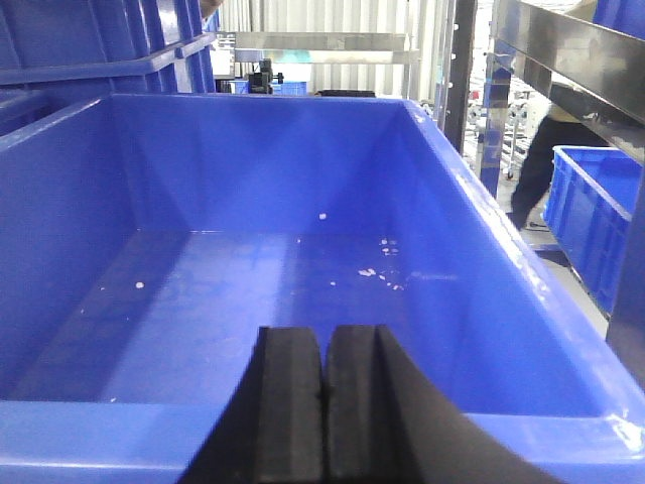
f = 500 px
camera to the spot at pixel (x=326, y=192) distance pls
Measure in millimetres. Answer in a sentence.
Along the camera's viewing axis, the spot at pixel (x=326, y=192) is 582 millimetres out.

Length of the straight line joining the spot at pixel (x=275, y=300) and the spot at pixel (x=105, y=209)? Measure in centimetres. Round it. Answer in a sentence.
The spot at pixel (x=275, y=300) and the spot at pixel (x=105, y=209) sit about 21 centimetres from each other.

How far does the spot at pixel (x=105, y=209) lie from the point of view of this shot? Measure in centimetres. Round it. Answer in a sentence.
In camera coordinates, the spot at pixel (x=105, y=209) has a depth of 52 centimetres.

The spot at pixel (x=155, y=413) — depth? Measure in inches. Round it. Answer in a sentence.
The camera sees the spot at pixel (x=155, y=413) at a depth of 6 inches.

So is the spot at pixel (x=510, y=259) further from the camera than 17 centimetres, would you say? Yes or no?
yes

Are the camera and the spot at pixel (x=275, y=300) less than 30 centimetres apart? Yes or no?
no

